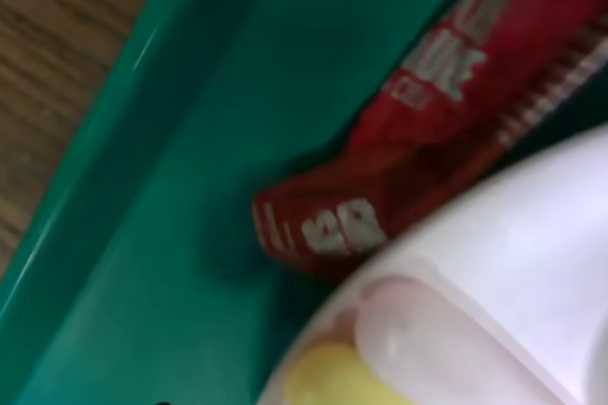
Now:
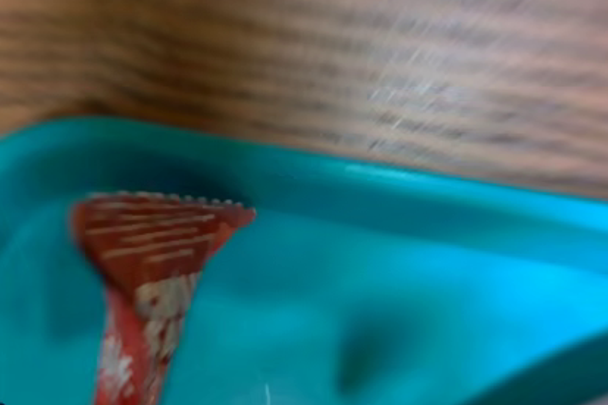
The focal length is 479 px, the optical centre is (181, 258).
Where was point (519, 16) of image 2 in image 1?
out of view
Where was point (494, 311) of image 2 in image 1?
out of view
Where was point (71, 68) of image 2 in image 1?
out of view
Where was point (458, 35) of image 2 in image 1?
out of view
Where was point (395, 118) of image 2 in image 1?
out of view
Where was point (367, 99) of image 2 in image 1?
out of view
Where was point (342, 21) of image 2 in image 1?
out of view
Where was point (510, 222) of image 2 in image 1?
out of view
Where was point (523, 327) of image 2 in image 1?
out of view
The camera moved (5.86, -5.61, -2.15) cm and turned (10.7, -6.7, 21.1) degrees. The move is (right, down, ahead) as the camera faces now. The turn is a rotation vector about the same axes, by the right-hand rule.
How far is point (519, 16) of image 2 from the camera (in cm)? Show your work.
Same point in image 1: out of view, so can't triangulate
Estimated depth: about 8.2 cm
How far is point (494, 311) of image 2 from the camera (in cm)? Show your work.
Same point in image 1: out of view, so can't triangulate
Estimated depth: about 9.5 cm
